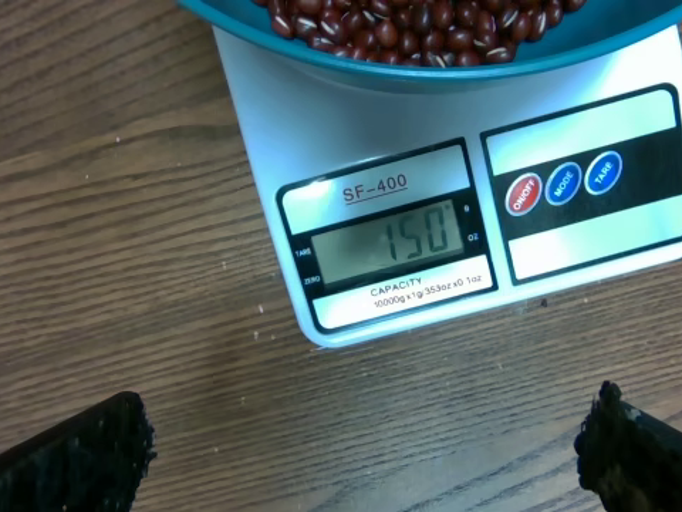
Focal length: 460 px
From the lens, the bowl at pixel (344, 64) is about 0.080 meters away.
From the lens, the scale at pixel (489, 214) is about 0.160 meters away.
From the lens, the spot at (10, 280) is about 0.197 meters away.
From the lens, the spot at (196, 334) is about 0.191 meters away.
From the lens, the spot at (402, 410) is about 0.185 meters away.
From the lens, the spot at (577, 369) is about 0.178 meters away.
